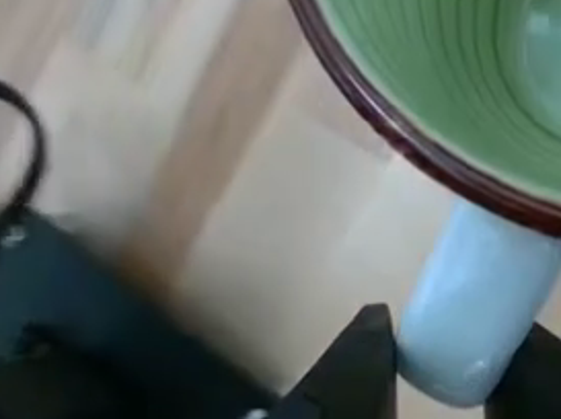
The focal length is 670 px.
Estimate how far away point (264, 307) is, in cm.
22.1
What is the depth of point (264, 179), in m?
0.221
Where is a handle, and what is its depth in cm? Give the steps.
Location: (494, 265)
Edge pixels: (420, 280), (527, 333)
Size in the image = √((527 − 420)² + (333 − 280)²) = 119 px
True size ≈ 1.5 cm
Distance from the camera = focal length × true size / size in the image = 670 × 1.5 / 119 = 8.4 cm
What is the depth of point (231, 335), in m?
0.225
